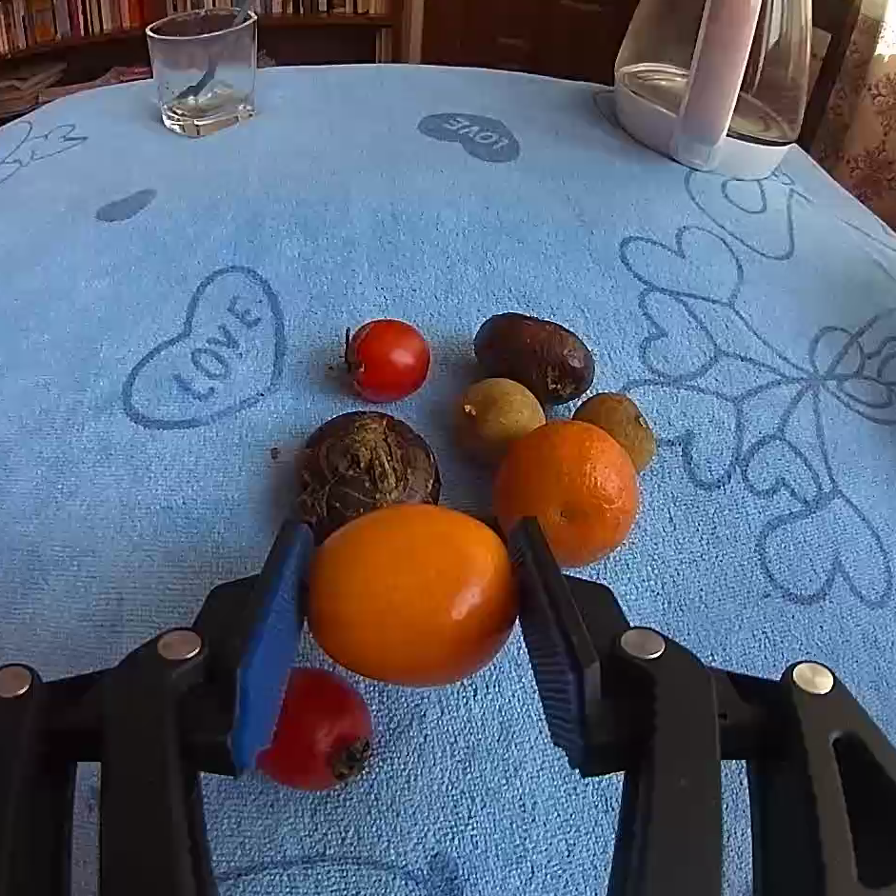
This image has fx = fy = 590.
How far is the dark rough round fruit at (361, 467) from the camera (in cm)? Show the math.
True size ~ 3.6 cm
Edges: (299, 488), (427, 445)
Size in the image = sqrt((427 - 299)**2 + (488 - 445)**2) = 135 px
Depth = focal length * true size / size in the image = 590 * 3.6 / 135 = 15.7 cm
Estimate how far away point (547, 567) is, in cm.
9.7
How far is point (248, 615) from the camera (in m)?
0.081
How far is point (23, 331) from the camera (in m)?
0.203
